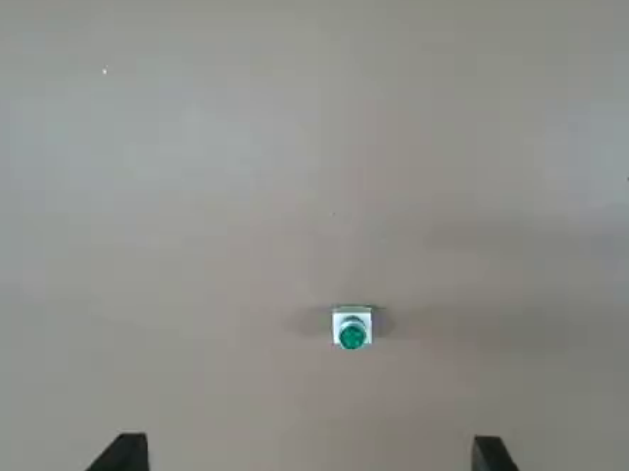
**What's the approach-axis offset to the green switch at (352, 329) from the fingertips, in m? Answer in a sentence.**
Counting only the direction the gripper points, the green switch at (352, 329) is ahead of the jaw tips by 0.370 meters.

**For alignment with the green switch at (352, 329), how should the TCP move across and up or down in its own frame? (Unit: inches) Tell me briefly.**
It's 0.4 inches to the right and 2.3 inches down.

